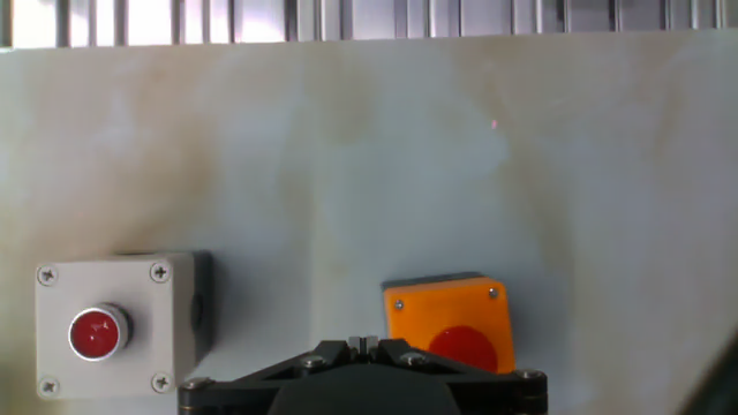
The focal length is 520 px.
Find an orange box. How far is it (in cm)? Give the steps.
Pixel: (449, 323)
Opposite edges: (387, 331), (510, 321)
Size in the image = sqrt((510 - 387)^2 + (331 - 321)^2) = 123 px
Real size ≈ 7.4 cm
Depth = focal length * real size / size in the image = 520 * 7.4 / 123 = 31.3 cm
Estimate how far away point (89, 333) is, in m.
0.271
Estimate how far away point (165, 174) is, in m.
0.368
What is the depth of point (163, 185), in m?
0.368
